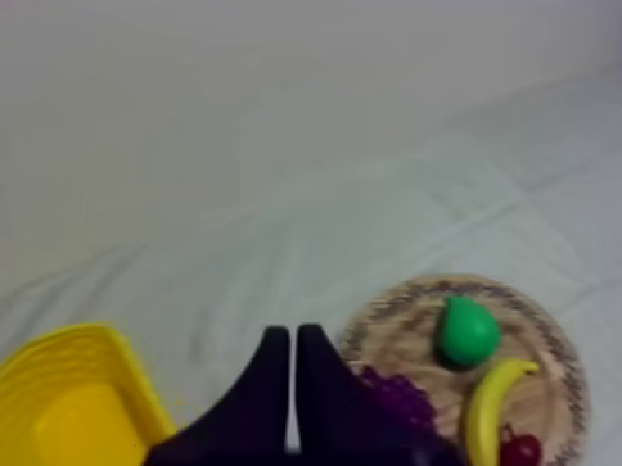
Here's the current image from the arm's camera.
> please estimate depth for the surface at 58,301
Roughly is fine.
~0.60 m
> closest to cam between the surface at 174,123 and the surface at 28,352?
the surface at 28,352
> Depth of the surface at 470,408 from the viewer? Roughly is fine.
~0.50 m
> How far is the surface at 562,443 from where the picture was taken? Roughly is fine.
~0.48 m
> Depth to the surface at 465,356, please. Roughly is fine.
~0.53 m
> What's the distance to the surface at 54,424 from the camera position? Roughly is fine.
~0.49 m
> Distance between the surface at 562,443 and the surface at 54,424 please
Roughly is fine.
~0.59 m
